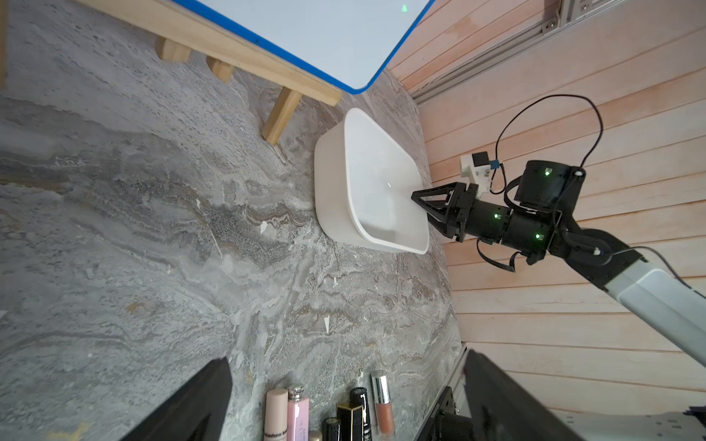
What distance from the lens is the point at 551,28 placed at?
1.932 ft

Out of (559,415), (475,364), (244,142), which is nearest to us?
(475,364)

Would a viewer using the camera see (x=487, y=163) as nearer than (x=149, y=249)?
No

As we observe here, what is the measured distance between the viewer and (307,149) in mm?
319

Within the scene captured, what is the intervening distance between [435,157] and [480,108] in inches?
6.56

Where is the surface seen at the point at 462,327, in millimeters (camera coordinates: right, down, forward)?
(338, 280, 723)

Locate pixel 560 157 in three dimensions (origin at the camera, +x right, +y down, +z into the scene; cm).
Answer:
(52.2, -15.5, 60.1)

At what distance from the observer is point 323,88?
0.21m

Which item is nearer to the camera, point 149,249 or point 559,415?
point 149,249

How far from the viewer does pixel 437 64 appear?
0.67 m

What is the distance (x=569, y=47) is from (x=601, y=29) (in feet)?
0.19

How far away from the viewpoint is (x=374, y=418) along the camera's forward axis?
0.33m

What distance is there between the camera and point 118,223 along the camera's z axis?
0.521 ft

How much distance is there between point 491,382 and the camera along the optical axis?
7.7cm

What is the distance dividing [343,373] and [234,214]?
0.21 meters

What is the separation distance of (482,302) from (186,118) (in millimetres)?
765

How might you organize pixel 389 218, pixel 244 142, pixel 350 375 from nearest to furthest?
pixel 244 142
pixel 350 375
pixel 389 218

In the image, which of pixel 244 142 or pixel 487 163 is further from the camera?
pixel 487 163

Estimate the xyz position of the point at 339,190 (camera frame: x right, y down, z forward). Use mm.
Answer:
(-8, -36, 272)

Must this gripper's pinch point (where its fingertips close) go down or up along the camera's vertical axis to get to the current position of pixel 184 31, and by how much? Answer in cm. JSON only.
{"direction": "up", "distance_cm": 14.3}

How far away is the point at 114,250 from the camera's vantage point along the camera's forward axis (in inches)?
6.11

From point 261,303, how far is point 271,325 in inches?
0.88

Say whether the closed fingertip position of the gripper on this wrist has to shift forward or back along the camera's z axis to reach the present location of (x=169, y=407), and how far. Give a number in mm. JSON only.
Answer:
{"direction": "back", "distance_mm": 27}

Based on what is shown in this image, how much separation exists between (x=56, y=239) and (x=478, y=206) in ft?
1.46

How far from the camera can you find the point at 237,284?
21.3 centimetres

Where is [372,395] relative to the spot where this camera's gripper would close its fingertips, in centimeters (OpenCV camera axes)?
(3.5, 16.3, 23.6)

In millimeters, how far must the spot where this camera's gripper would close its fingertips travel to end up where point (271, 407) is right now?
157
